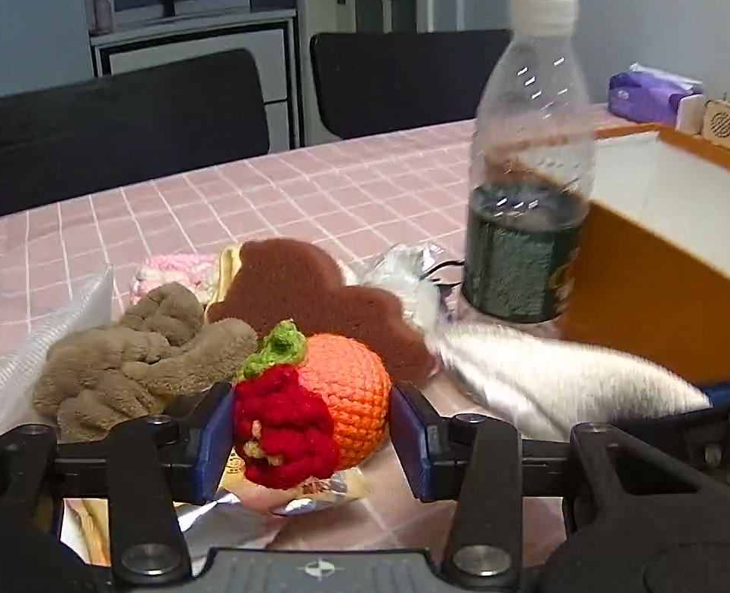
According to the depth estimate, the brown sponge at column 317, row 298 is 29 centimeters from the camera.
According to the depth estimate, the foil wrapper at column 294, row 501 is 25 centimeters from the camera.
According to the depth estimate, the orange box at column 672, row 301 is 26 centimeters from the camera.
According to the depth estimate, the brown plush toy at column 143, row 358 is 25 centimeters from the camera.
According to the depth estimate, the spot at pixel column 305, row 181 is 62 centimeters from the camera.
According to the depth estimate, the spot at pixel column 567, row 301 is 30 centimeters from the camera.
